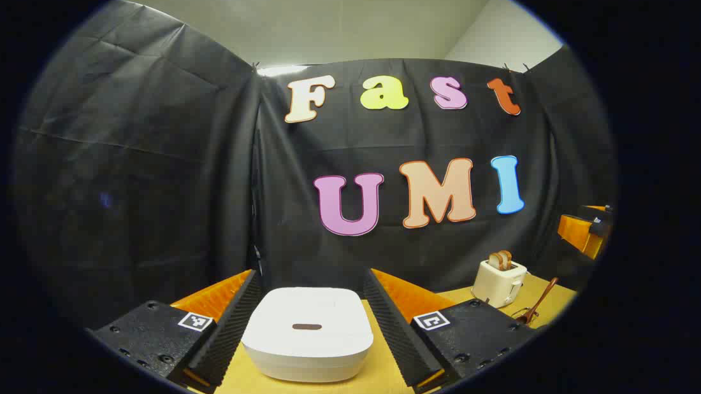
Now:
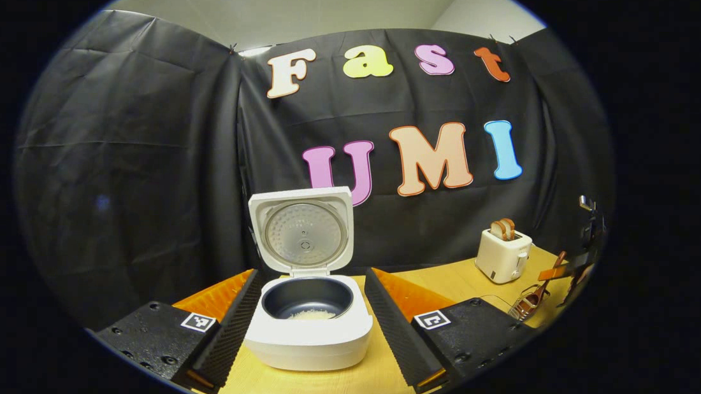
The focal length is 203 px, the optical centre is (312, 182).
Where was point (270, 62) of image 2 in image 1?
[290, 86]
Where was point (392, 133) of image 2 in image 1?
[402, 168]
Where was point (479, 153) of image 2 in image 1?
[484, 188]
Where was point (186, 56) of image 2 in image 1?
[211, 70]
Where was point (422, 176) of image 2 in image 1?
[427, 210]
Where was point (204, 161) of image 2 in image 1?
[219, 178]
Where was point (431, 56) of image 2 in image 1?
[446, 89]
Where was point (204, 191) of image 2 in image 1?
[215, 207]
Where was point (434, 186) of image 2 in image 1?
[439, 219]
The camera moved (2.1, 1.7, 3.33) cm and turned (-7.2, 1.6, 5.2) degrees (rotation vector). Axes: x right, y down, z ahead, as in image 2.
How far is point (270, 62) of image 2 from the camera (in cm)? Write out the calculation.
In image 1: (290, 86)
Lens distortion: too large to triangulate
Estimated depth ≈ 99.7 cm
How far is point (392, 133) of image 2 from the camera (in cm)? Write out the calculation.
In image 1: (402, 168)
Lens distortion: too large to triangulate
Estimated depth ≈ 79.1 cm
